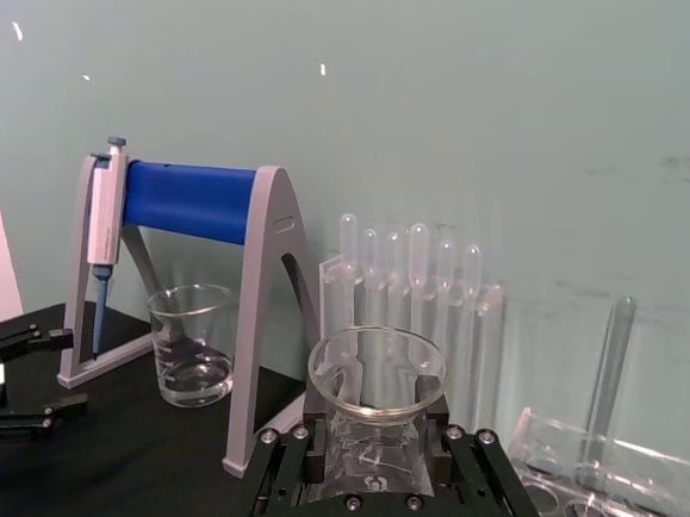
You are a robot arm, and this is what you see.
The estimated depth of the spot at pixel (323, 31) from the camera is 43.9 cm.
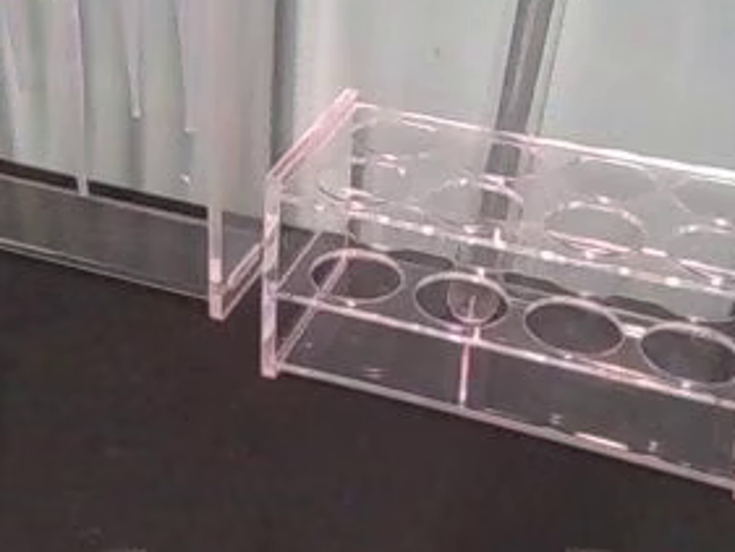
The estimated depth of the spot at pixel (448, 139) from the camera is 37.3 cm.
